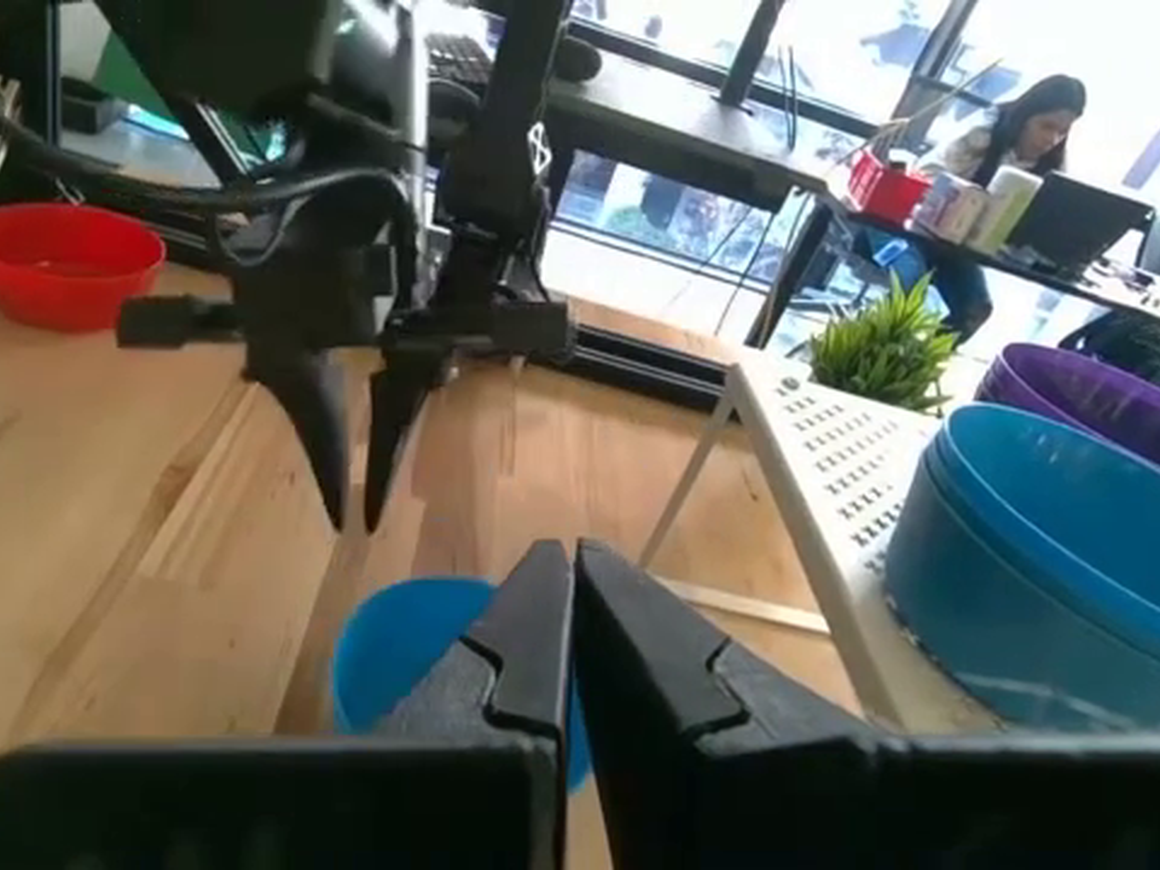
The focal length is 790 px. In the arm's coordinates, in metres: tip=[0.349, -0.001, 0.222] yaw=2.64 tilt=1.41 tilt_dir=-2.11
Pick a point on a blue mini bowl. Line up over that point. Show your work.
Blue mini bowl: at (1112, 535)
Spot straight below the gripper: below the picture
Error right in the picture ~ 0.227 m
Error up in the picture ~ 0.140 m
Picture right, in the arm's axes = (cos(yaw), sin(yaw)) = (cos(2.64), sin(2.64)) = (-0.877, 0.481)
Picture up, in the arm's axes = (-sin(yaw), cos(yaw)) = (-0.481, -0.877)
Move = error right * picture right + error up * picture up = 0.227 * (-0.877, 0.481) + 0.140 * (-0.481, -0.877) = (-0.266, -0.014) m
Target = tip + move = (0.349, -0.001) + (-0.266, -0.014) = (0.083, -0.015) m
Length of the move = sqrt((-0.266)**2 + (-0.014)**2) = 0.266 m
Lined up to begin with (within 0.02 m)? 0.266 >= 0.02, so no
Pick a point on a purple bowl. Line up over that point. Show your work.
Purple bowl: at (1141, 426)
Spot straight below the gripper: below the picture
Error right in the picture ~ 0.294 m
Error up in the picture ~ 0.224 m
Picture right, in the arm's axes = (cos(yaw), sin(yaw)) = (cos(2.64), sin(2.64)) = (-0.877, 0.481)
Picture up, in the arm's axes = (-sin(yaw), cos(yaw)) = (-0.481, -0.877)
Move = error right * picture right + error up * picture up = 0.294 * (-0.877, 0.481) + 0.224 * (-0.481, -0.877) = (-0.366, -0.055) m
Target = tip + move = (0.349, -0.001) + (-0.366, -0.055) = (-0.017, -0.056) m
Length of the move = sqrt((-0.366)**2 + (-0.055)**2) = 0.370 m
Lined up to begin with (within 0.02 m)? 0.370 >= 0.02, so no
